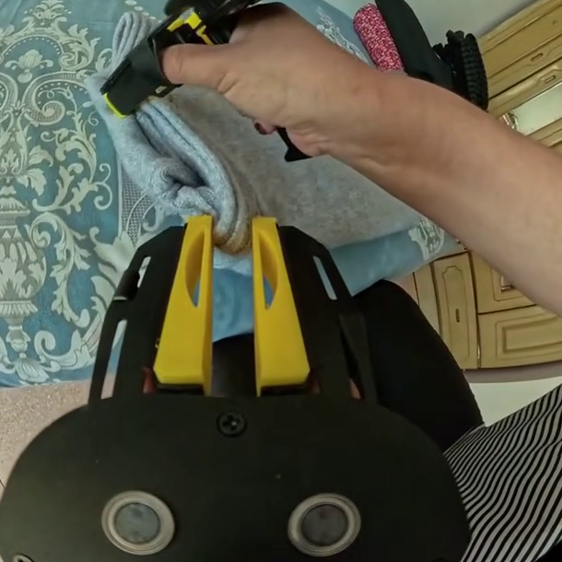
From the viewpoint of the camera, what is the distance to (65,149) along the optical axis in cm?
18.2

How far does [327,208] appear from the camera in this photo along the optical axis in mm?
356

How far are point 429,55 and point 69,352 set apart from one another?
125.8cm

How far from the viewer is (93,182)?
20.2 cm

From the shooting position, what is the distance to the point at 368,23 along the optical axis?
0.660 meters

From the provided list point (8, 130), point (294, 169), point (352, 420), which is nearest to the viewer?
point (352, 420)

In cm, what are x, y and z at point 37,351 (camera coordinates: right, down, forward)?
(-20.9, 7.7, 16.1)

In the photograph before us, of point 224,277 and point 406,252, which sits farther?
point 406,252

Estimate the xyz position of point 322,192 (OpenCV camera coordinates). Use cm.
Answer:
(6.3, -12.4, 35.5)

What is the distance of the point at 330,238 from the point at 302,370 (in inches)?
11.81

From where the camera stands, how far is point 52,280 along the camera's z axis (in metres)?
0.175

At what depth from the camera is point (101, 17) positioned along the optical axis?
186mm

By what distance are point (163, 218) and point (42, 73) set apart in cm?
25.9

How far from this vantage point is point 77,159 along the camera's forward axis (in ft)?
0.627

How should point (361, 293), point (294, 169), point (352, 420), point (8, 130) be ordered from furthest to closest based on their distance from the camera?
point (361, 293) → point (294, 169) → point (8, 130) → point (352, 420)

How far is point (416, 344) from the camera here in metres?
0.415

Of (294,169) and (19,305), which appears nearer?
(19,305)

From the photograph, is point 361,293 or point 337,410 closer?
point 337,410

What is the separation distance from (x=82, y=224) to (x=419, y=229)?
0.692 m

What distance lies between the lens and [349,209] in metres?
0.380

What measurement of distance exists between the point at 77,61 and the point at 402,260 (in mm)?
667

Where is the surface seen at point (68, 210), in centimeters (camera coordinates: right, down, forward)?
(-20.2, -6.0, 18.5)

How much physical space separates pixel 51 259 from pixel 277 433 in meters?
0.244
